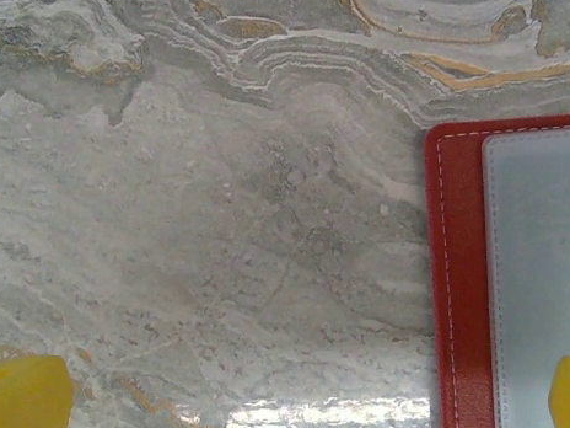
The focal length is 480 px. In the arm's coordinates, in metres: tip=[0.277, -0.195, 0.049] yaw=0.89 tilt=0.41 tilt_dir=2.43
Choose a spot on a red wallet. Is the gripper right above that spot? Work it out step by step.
Red wallet: at (453, 145)
Where the gripper would land: (308, 330)
Gap right in the picture ≈ 0.035 m
Gap up in the picture ≈ 0.048 m
Picture right, in the arm's axes = (cos(yaw), sin(yaw)) = (cos(0.89), sin(0.89)) = (0.629, 0.777)
Picture up, in the arm's axes = (-sin(yaw), cos(yaw)) = (-0.777, 0.629)
Move = gap right × picture right + gap up × picture up = 0.035 × (0.629, 0.777) + 0.048 × (-0.777, 0.629) = (-0.015, 0.057) m
Target = tip + move = (0.277, -0.195) + (-0.015, 0.057) = (0.262, -0.138) m
Distance to move = √((-0.015)² + 0.057²) = 0.059 m
Lined up (within 0.02 m)? 0.059 ≥ 0.02, so no
